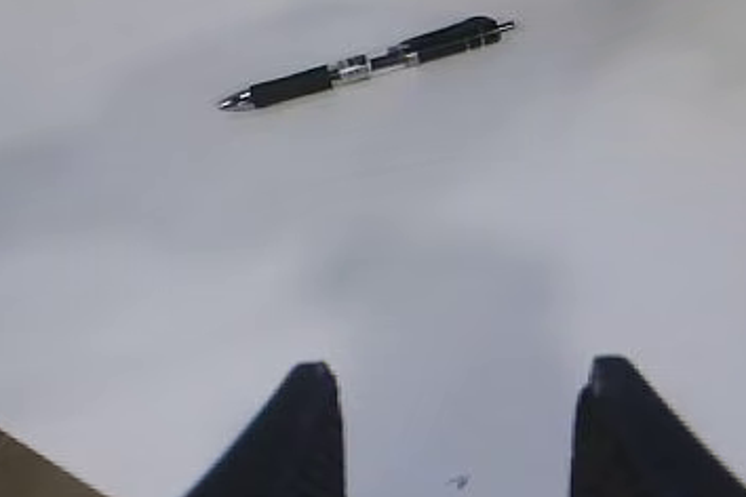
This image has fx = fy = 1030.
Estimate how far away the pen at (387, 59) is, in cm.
49.8
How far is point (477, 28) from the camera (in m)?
0.504
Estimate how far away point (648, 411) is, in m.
0.102
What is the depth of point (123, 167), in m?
0.481
